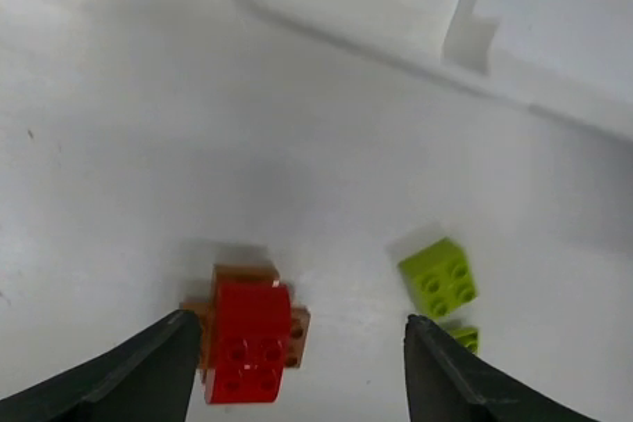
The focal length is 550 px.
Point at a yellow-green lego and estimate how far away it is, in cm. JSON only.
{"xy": [437, 275], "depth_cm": 28.2}
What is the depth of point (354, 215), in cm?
27.4
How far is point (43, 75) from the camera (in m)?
0.209
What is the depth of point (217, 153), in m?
0.241
